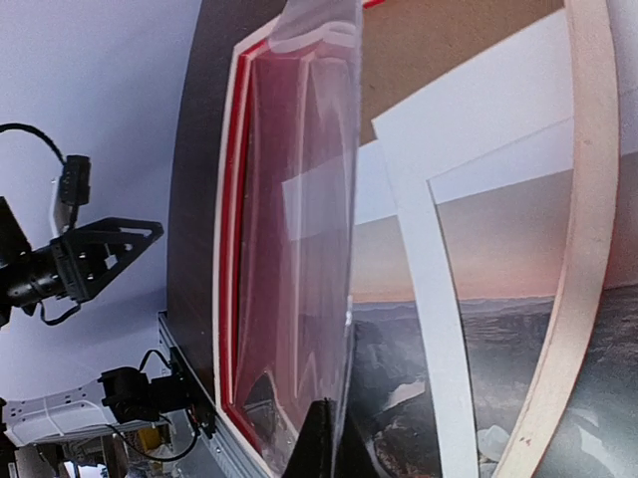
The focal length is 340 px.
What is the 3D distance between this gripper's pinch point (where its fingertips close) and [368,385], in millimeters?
126

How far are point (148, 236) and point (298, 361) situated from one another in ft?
0.793

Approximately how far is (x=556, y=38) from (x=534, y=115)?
0.040 meters

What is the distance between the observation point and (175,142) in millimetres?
544

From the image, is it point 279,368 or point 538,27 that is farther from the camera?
point 279,368

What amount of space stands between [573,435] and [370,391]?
13.1 centimetres

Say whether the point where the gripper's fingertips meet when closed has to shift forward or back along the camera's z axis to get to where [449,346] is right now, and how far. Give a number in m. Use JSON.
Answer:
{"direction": "forward", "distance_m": 0.071}

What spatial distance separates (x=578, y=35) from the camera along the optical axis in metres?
0.101

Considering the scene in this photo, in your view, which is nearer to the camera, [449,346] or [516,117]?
[516,117]

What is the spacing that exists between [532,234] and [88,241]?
334 millimetres

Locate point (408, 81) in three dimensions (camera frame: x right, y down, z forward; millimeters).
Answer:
(49, -90, 177)

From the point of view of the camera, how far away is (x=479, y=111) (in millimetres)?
145

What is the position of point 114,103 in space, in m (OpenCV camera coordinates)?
(-0.382, -0.244, 0.500)

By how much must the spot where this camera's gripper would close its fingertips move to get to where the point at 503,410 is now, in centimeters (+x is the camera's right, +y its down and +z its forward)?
(8.7, 3.1, 4.4)

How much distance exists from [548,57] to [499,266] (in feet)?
0.332

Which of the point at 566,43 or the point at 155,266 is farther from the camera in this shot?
the point at 155,266

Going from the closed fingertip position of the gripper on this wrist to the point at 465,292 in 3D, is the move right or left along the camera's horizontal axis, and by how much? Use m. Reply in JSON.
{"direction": "right", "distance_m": 0.068}

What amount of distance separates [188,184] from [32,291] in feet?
0.900

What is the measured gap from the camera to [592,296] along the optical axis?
10.6 centimetres

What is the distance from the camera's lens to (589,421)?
0.332 feet

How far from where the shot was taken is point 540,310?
4.96 inches

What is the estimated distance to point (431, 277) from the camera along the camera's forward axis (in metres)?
0.172

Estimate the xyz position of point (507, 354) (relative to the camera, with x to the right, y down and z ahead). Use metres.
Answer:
(0.087, 0.055, 0.137)

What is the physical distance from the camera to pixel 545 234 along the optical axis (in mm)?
125

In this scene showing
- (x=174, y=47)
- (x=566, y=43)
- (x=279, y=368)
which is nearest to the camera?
(x=566, y=43)

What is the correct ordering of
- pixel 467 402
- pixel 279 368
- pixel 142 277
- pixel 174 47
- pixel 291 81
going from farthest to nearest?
pixel 142 277
pixel 174 47
pixel 279 368
pixel 291 81
pixel 467 402

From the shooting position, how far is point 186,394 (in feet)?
1.638
